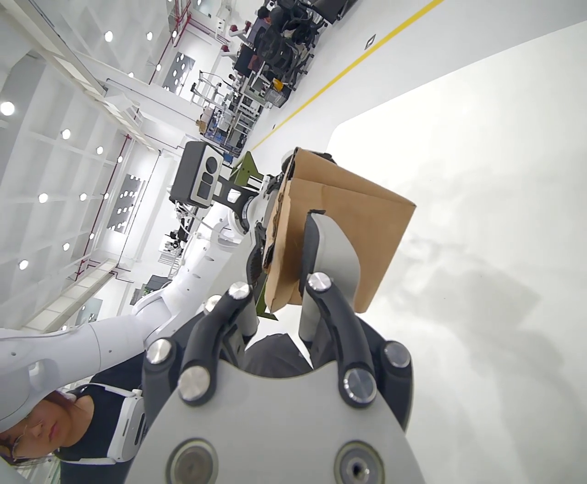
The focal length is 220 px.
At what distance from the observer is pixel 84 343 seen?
1.102 feet

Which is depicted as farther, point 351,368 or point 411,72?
point 411,72

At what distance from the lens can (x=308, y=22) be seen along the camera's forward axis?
3397mm

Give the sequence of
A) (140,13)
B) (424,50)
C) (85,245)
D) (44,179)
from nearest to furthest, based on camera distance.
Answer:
(424,50) → (44,179) → (140,13) → (85,245)

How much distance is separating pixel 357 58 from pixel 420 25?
833 millimetres

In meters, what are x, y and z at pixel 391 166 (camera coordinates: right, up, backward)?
(0.209, 0.127, -0.409)

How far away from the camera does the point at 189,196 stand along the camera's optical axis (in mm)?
225

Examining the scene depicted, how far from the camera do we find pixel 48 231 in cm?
433.6

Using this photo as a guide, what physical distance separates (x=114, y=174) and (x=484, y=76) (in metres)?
7.59

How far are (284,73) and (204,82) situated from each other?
3.10 m

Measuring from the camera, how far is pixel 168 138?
19.079 feet

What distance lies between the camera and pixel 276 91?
4075mm

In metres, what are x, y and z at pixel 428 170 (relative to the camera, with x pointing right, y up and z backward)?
(0.234, 0.099, -0.337)

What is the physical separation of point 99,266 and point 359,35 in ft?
24.70

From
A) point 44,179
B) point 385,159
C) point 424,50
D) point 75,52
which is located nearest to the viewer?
point 385,159

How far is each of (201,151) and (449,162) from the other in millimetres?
344

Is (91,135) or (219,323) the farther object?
(91,135)

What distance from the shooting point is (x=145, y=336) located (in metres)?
0.39

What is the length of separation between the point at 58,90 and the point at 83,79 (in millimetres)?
523

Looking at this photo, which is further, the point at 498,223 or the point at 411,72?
the point at 411,72

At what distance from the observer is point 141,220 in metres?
6.20

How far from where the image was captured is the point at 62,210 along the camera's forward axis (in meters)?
4.58

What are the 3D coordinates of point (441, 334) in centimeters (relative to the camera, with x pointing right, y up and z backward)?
(19.6, -12.5, -25.4)
